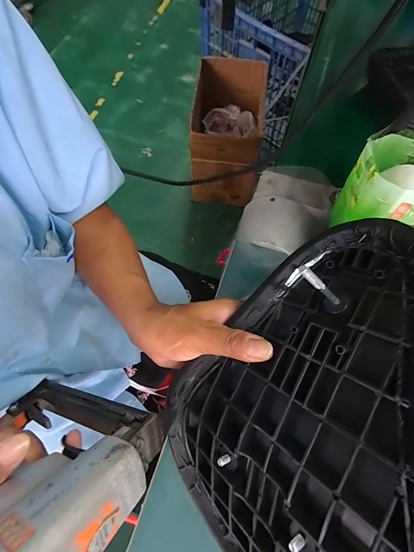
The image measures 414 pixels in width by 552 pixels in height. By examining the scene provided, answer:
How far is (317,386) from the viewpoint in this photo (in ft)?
0.571

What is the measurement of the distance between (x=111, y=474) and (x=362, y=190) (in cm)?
26.6

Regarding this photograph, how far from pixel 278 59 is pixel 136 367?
135.0 cm

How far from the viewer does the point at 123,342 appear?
39.8 centimetres

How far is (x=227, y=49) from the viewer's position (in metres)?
1.284

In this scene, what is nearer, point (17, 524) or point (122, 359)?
point (17, 524)

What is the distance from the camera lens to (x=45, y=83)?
8.02 inches

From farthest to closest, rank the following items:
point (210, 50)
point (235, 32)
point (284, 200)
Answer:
point (210, 50), point (235, 32), point (284, 200)

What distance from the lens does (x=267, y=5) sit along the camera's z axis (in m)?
1.620

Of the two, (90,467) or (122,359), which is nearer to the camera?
(90,467)

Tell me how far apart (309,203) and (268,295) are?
19.1cm

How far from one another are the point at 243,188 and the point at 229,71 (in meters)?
0.477

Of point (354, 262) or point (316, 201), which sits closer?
point (354, 262)

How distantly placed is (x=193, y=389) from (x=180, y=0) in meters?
2.849

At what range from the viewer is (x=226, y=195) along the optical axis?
1198 millimetres

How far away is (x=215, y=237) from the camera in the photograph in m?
1.186

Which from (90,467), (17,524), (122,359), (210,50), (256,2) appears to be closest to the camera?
(17,524)

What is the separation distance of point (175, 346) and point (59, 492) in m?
0.103

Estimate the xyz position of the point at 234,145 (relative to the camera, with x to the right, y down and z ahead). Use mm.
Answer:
(89, -432, 901)

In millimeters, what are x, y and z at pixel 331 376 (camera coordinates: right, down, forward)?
(77, 62, 168)

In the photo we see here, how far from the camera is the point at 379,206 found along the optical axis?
0.213 meters

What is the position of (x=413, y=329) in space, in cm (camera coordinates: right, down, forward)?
(10.8, 2.8, 14.2)

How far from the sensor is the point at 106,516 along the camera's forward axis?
0.148m
